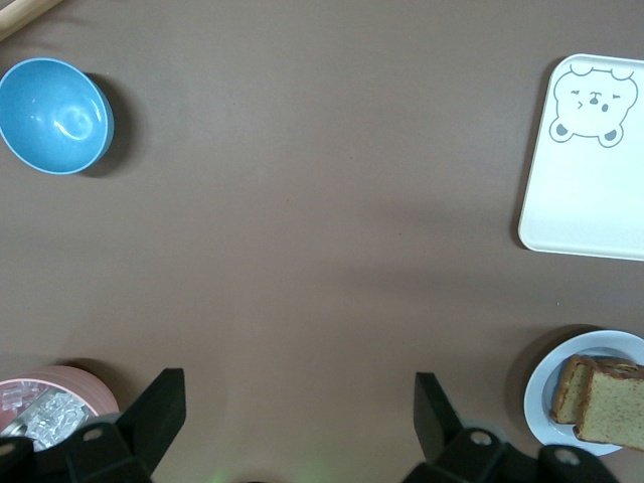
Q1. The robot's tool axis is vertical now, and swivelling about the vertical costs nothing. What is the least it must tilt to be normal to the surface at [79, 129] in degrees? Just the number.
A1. 4

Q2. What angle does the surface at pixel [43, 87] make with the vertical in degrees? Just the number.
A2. 54

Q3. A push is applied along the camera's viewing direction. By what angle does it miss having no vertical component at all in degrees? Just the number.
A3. 78

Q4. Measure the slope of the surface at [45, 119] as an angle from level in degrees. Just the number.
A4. 25

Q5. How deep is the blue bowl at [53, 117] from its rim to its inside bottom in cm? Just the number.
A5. 3.7

